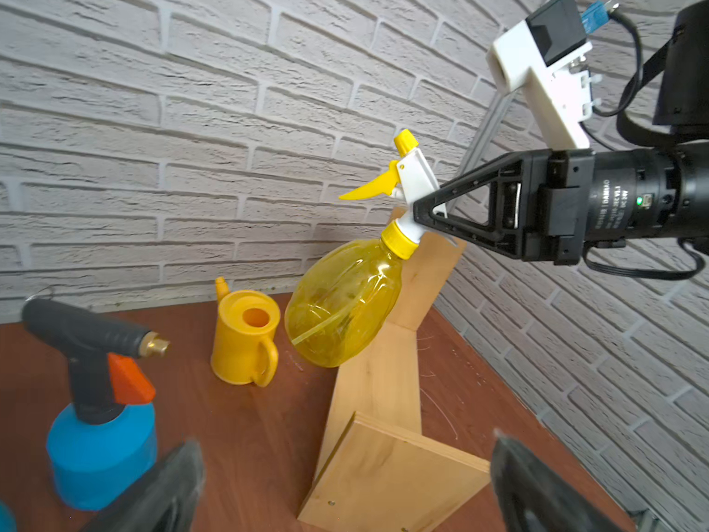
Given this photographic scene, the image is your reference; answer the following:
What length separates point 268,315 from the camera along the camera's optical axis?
19.67 inches

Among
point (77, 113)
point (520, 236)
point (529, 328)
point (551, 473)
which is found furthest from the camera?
point (529, 328)

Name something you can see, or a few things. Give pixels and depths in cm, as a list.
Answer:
- blue pressure sprayer [102, 449]: 29.7 cm
- translucent yellow spray bottle [344, 306]: 26.7 cm
- yellow watering can [243, 345]: 46.7 cm

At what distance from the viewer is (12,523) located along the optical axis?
0.945ft

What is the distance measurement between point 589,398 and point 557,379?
66 millimetres

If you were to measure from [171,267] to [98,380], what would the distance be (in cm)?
36.6

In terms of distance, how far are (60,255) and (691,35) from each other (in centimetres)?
73.4

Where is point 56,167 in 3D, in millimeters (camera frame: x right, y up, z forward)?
(-409, 126, 422)

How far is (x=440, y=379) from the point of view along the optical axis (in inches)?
27.15

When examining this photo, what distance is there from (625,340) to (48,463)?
947mm

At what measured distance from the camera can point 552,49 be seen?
7.45 inches

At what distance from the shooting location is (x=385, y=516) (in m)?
0.358

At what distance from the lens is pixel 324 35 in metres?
0.507

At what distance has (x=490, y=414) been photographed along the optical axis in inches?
26.06

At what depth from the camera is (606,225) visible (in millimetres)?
200

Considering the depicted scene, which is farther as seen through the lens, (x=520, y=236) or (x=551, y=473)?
(x=520, y=236)

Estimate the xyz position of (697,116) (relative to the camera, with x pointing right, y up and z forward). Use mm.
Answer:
(199, 81, 187)

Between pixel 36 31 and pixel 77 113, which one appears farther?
pixel 77 113
